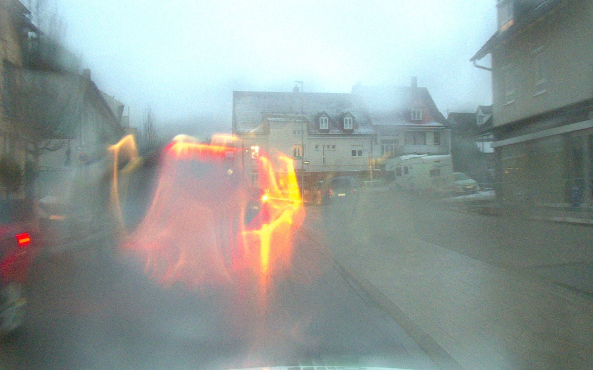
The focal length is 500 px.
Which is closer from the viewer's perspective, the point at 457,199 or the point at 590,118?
the point at 590,118

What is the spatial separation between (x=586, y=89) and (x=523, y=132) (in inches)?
149

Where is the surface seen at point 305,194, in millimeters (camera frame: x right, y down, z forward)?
(334, 853, 35789)

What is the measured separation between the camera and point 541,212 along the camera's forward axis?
16.5 meters

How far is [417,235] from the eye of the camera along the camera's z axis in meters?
13.6

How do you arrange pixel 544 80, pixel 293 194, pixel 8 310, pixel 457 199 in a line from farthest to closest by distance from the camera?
pixel 293 194 → pixel 457 199 → pixel 544 80 → pixel 8 310

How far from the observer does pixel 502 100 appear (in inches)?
872

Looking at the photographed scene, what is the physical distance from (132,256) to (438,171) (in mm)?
25752

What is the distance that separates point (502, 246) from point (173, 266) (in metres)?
7.02

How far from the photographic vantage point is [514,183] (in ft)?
69.7

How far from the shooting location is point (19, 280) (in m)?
5.19

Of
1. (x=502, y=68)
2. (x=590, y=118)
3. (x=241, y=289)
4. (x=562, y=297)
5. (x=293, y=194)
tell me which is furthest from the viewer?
(x=293, y=194)

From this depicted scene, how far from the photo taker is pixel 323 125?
57.1 metres

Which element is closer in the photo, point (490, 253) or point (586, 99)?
point (490, 253)

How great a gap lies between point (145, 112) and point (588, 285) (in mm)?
36312

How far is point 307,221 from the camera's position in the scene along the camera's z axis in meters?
19.9

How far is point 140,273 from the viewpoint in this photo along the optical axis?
345 inches

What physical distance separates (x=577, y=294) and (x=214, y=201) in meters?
59.9

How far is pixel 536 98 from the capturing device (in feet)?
63.3

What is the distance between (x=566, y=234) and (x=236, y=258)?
816cm

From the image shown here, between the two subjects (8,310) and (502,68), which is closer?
(8,310)

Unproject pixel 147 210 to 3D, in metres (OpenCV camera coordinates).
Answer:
(-9.82, 1.70, 31.74)

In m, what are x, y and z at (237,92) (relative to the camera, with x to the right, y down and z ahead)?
(-7.66, -10.26, 59.79)
